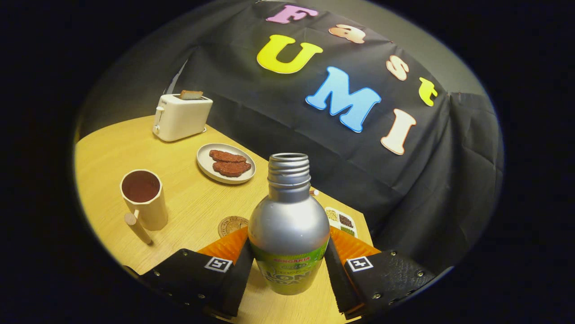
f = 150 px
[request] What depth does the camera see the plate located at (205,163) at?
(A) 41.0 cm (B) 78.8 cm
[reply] A
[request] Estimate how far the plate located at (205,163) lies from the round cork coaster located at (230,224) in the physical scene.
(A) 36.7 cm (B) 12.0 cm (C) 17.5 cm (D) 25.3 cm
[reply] D
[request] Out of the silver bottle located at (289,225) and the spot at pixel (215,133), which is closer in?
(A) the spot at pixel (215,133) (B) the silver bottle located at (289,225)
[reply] B
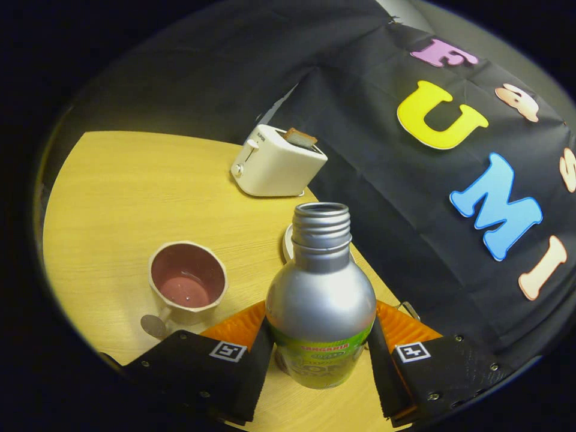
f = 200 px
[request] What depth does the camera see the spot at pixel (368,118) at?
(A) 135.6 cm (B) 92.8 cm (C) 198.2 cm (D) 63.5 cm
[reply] D
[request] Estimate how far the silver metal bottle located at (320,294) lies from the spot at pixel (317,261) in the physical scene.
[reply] 1.8 cm
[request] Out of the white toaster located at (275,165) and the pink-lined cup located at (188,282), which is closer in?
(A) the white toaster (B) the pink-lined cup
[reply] B
